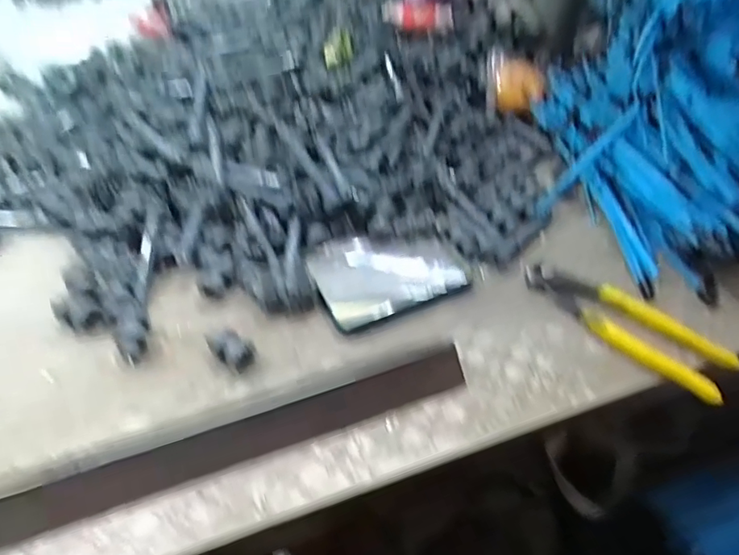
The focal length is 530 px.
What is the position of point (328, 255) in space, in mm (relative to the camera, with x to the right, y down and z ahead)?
(-37, -20, 474)

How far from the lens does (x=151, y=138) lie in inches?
19.83

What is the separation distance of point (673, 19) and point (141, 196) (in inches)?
20.24

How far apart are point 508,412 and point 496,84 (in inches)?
15.58

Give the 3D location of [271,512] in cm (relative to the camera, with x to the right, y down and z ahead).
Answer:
(-6.2, 14.9, 33.6)

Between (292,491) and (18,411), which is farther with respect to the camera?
(18,411)

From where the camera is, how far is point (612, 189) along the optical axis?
50.5cm

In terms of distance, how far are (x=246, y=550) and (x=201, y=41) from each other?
0.779 m

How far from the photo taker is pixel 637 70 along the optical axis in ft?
1.723

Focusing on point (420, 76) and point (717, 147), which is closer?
point (717, 147)

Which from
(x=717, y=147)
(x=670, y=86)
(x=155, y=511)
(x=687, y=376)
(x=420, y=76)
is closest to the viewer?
(x=155, y=511)

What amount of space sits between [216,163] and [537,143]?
0.340 meters

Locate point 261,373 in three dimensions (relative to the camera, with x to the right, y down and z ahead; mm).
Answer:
(-81, 73, 399)

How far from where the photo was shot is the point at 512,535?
0.843 meters

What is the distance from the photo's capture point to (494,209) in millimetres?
497

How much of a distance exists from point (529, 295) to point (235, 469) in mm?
268

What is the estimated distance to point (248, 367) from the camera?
1.322ft

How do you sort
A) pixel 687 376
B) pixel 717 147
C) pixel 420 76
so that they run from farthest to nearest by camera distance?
pixel 420 76 > pixel 717 147 > pixel 687 376

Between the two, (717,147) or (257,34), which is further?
(257,34)

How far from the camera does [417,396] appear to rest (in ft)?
1.279

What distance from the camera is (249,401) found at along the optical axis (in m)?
0.384

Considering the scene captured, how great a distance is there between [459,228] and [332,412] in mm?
203

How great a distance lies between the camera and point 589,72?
592mm
